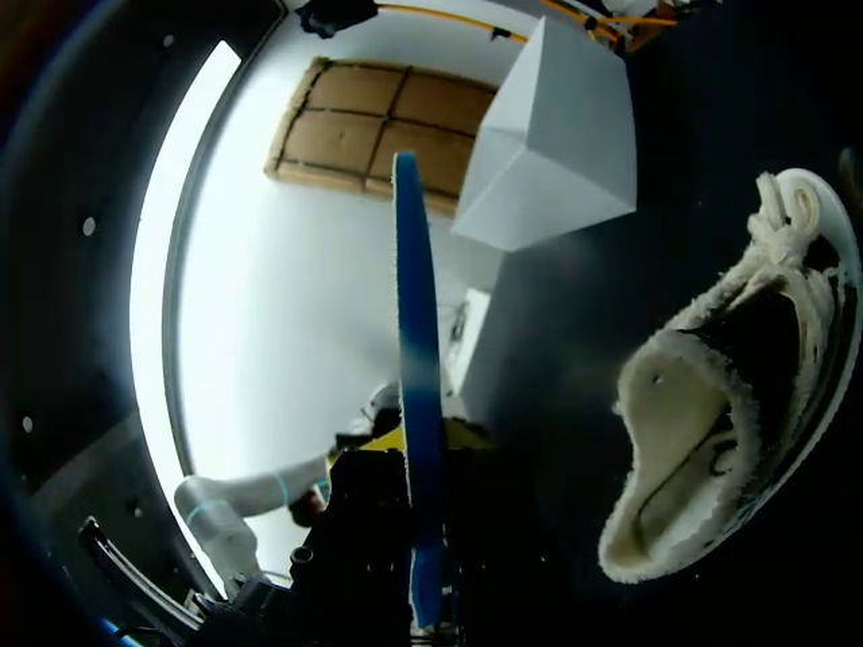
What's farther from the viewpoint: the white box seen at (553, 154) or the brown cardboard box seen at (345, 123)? The brown cardboard box
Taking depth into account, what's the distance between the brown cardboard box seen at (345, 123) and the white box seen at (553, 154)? 138.3 cm
